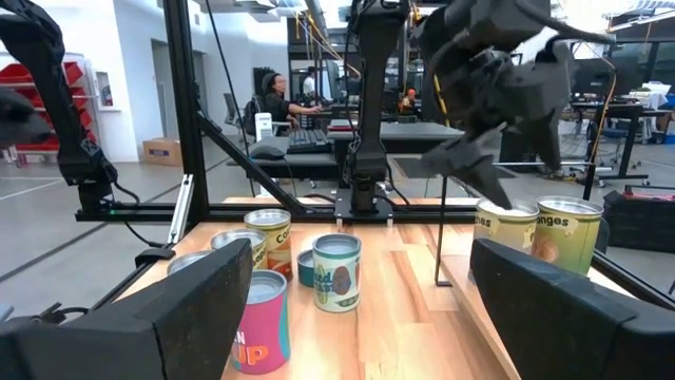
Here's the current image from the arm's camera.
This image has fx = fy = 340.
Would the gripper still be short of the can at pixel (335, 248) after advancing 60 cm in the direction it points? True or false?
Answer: false
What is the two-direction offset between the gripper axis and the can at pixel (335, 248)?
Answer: left 0.9 cm, down 16.9 cm
